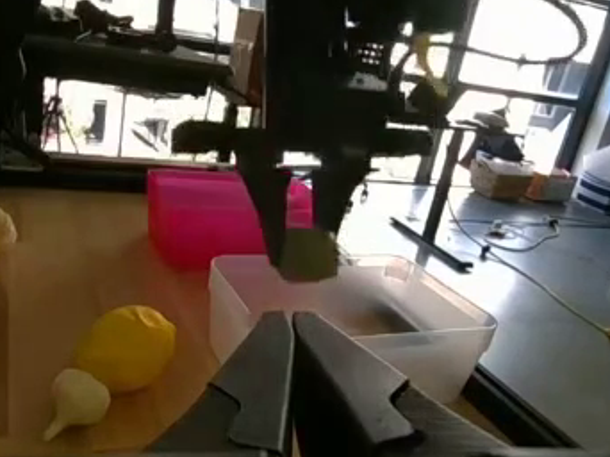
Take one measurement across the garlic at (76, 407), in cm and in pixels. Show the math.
True size ≈ 2.9 cm
Endpoints: (55, 404), (106, 412)
Size in pixels = √((106 - 55)² + (412 - 404)²) = 52 px
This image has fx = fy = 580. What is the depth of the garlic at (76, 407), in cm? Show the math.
Depth = focal length × true size / size in pixels = 580 × 2.9 / 52 = 32.3 cm
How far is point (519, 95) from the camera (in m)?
4.781
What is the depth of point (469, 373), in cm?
41.2
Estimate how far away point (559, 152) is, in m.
5.020
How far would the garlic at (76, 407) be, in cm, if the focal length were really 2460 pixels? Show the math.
Depth = focal length × true size / size in pixels = 2460 × 2.9 / 52 = 137.2 cm
